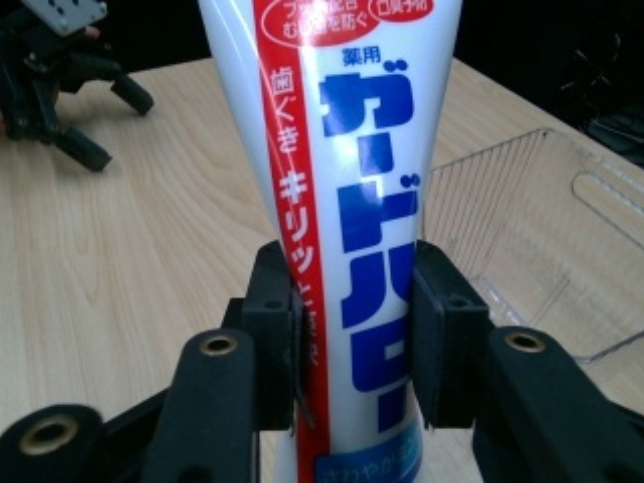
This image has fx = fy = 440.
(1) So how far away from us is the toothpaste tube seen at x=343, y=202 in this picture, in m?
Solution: 0.078 metres
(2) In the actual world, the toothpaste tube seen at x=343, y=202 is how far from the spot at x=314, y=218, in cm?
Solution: 0.6 centimetres
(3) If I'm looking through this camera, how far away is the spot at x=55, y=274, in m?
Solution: 0.294 metres
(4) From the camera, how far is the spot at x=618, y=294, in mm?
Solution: 231 millimetres
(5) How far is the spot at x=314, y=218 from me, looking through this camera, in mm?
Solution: 79 millimetres
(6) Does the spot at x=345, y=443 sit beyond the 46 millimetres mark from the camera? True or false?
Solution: true
